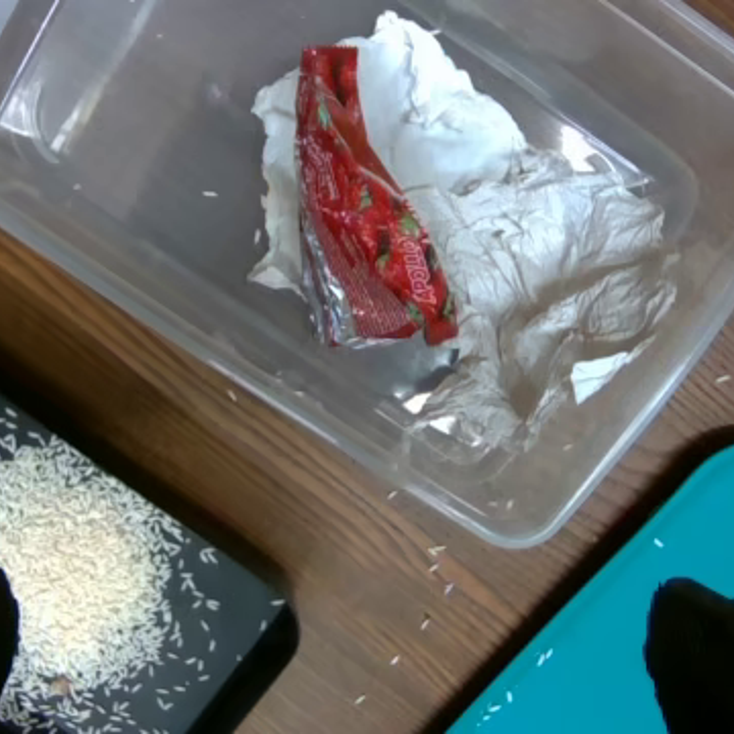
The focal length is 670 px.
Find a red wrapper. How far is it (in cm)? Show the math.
Position in the image: (376, 278)
Opposite edges: (302, 62), (394, 339)
Apparent size = √((394 − 302)² + (339 − 62)²) = 292 px
Actual size ≈ 11.7 cm
Distance = focal length × actual size / apparent size = 670 × 11.7 / 292 = 26.8 cm
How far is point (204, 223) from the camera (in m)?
0.33
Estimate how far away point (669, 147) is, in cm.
30.1
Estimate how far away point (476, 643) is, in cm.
35.1
